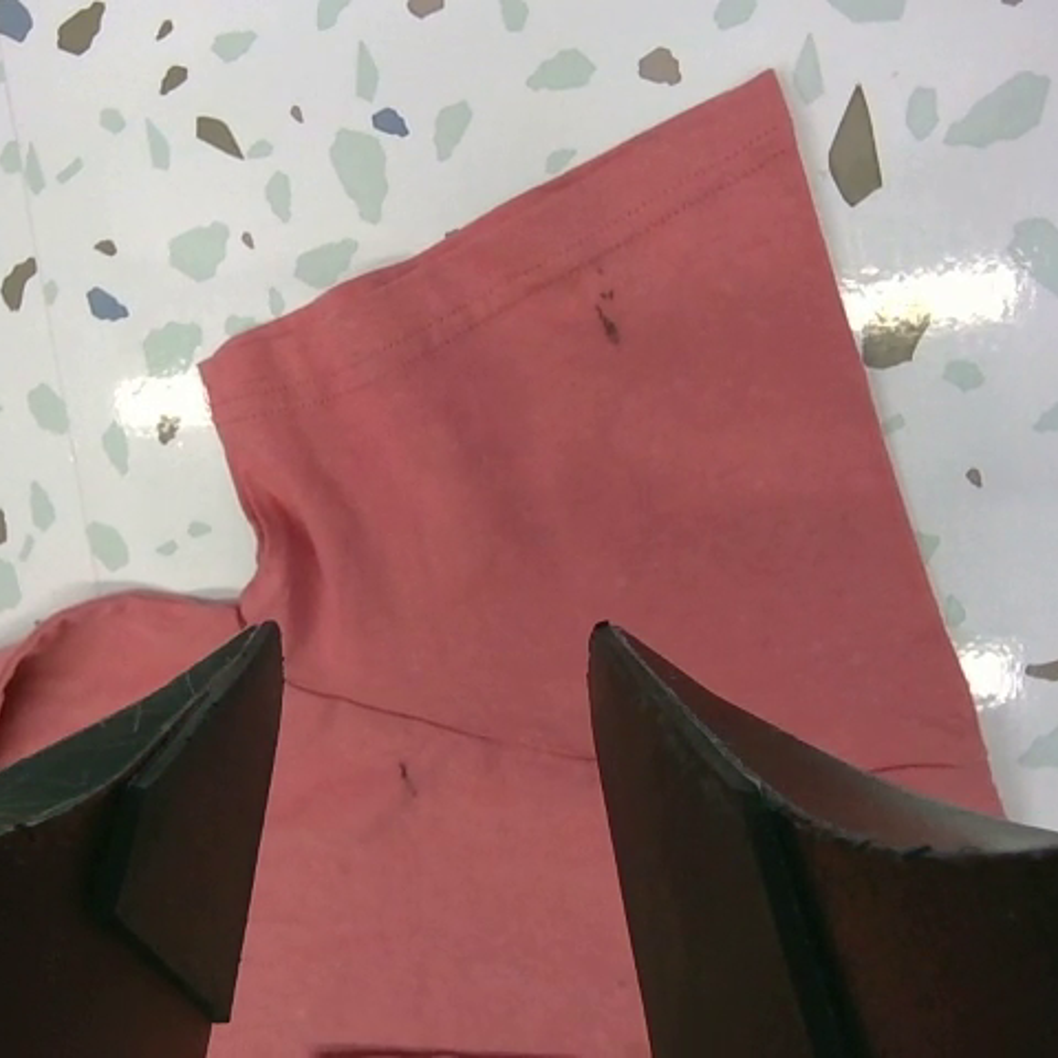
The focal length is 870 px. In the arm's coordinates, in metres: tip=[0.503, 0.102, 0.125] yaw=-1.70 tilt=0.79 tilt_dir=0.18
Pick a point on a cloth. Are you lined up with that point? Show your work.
Cloth: pixel (558, 424)
Going straight down, the gripper lands at: (547, 554)
Error right in the picture ≈ 0.003 m
Error up in the picture ≈ 0.037 m
Picture right, in the arm's axes = (cos(yaw), sin(yaw)) = (cos(-1.70), sin(-1.70)) = (-0.129, -0.992)
Picture up, in the arm's axes = (-sin(yaw), cos(yaw)) = (0.992, -0.129)
Move = error right × picture right + error up × picture up = 0.003 × (-0.129, -0.992) + 0.037 × (0.992, -0.129) = (0.036, -0.008) m
New position = tip + move = (0.503, 0.102) + (0.036, -0.008) = (0.539, 0.094) m
Length of the move = √(0.036² + (-0.008)²) = 0.037 m
Lined up (within 0.02 m)? 0.037 ≥ 0.02, so no
